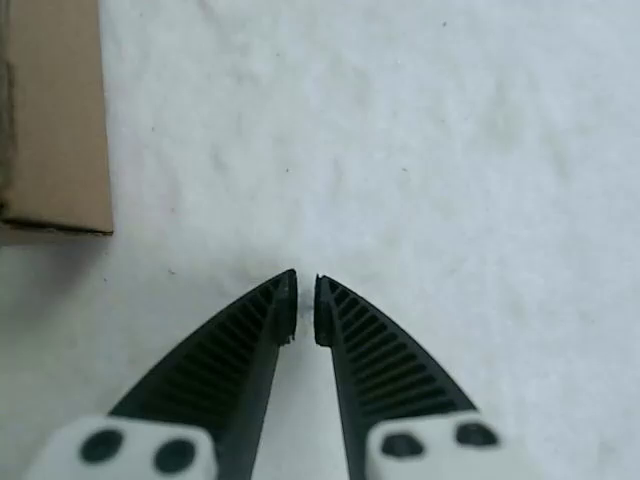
(1) Is the spot at 151,415 in excess of 2.2 in from the lens?
Solution: yes
(2) What's the z-distance of the spot at 432,73 from the camera, in inches? Digits only.
Solution: 6.4
(3) Tell me the distance from the camera to the spot at 61,314. Answer in inches. Digits only.
Solution: 5.8
(4) How far off is the spot at 214,405 from whoever took this picture, in inches? Digits only.
Solution: 3.4
